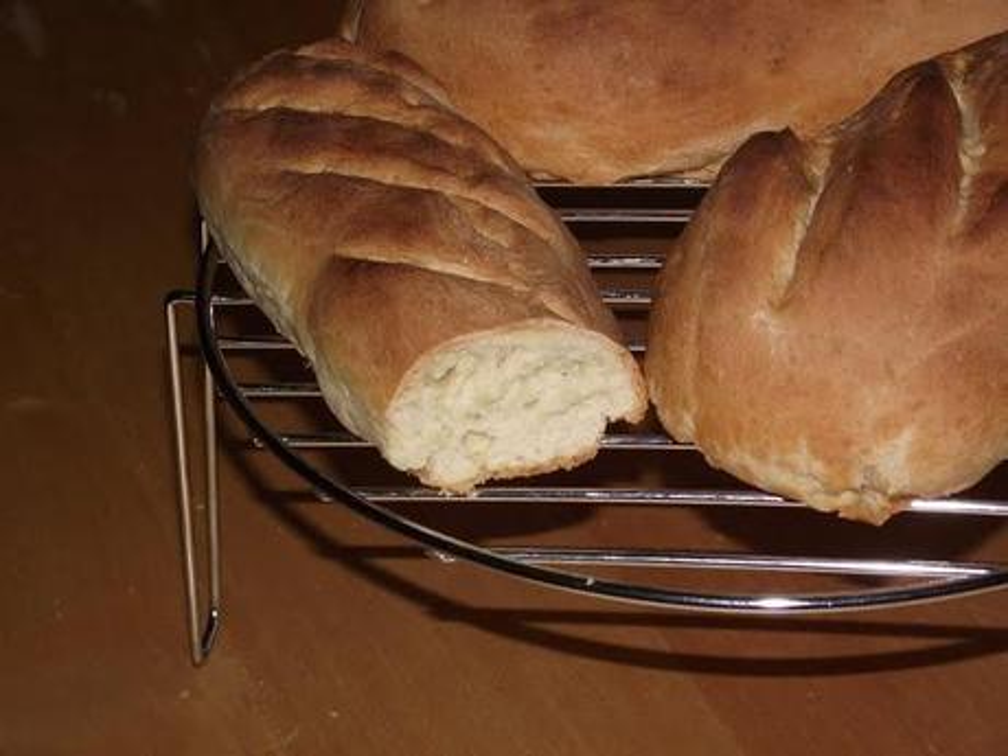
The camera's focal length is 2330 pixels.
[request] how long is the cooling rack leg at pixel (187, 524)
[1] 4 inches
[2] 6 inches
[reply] [1]
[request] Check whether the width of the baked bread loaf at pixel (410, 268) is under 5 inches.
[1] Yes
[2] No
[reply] [1]
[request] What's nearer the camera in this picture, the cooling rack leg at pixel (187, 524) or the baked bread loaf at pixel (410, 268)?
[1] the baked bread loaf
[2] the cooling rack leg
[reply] [1]
